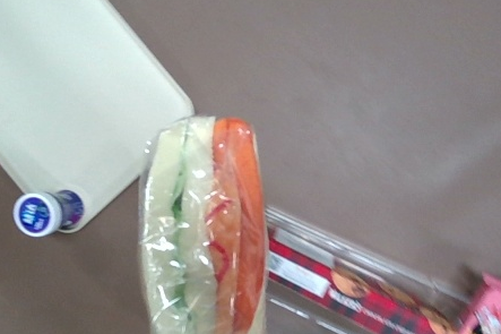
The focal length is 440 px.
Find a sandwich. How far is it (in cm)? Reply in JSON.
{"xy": [204, 247], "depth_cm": 13.6}
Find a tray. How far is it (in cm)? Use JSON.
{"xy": [37, 65], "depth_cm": 59.6}
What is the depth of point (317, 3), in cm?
53.5
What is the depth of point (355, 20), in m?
0.531
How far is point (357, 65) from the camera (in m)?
0.537
